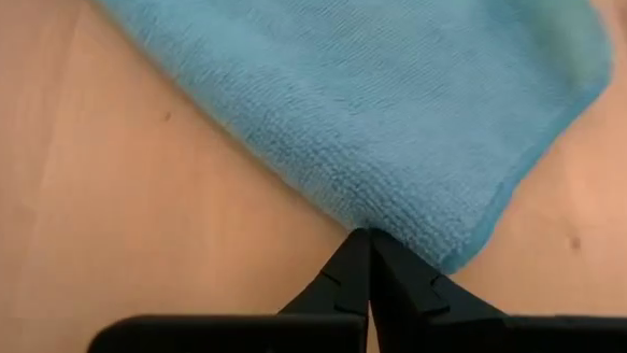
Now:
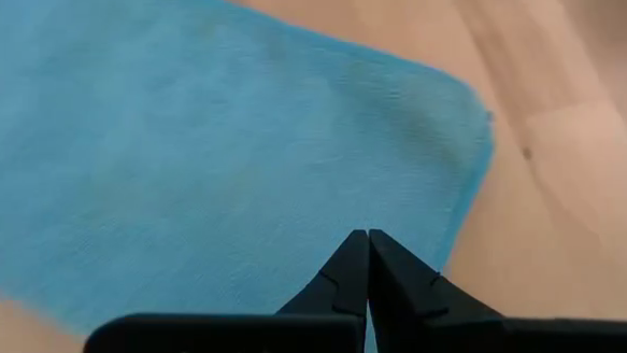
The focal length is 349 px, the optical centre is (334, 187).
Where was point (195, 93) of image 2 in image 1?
out of view
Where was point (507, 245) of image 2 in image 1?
[625, 180]
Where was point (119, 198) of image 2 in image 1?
[272, 9]
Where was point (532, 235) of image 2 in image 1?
out of view
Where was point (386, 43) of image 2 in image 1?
out of view
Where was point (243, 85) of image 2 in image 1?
out of view
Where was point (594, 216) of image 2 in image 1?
out of view
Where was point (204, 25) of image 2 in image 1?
out of view
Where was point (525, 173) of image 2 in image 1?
out of view
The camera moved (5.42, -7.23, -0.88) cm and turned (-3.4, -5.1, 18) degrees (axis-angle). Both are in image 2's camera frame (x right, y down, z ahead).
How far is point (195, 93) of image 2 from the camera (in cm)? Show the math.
Same point in image 1: out of view, so can't triangulate
Depth ≈ 15.2 cm
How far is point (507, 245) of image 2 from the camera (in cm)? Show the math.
Same point in image 1: (625, 180)
Lens distortion: small
Corrected for the turn = (625, 180) rotated by (3.4, 5.1, -18) degrees = (663, 55)
Disparity in y = 55 − 245 = -190 px
Pixels from centre = 55 − 187 = -132 px
Depth = (focal length × move down − pixels from centre × move ahead) ÷ disparity = (349 × (-7.23) − (-132) × (-0.88)) ÷ (-190) = (-2523.27 − 116.16) ÷ (-190) = -2639.43 ÷ (-190) = 13.9 cm
